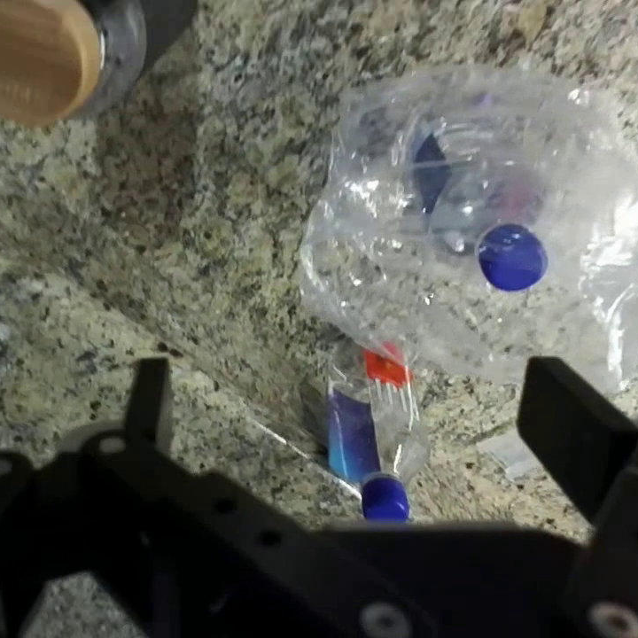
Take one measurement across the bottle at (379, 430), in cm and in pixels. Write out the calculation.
Physical span ≈ 7.4 cm
Opposite edges: (328, 430), (424, 430)
Span in pixels = 424 - 328 = 96 px
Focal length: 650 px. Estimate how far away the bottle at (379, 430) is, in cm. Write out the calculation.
Distance from the camera = focal length · physical span / span in pixels = 650 · 7.4 / 96 = 50.1 cm
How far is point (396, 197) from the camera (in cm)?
49.4
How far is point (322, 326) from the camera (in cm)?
56.5
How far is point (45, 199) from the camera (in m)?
0.510
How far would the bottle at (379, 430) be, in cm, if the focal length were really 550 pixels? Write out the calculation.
Distance from the camera = focal length · physical span / span in pixels = 550 · 7.4 / 96 = 42.4 cm
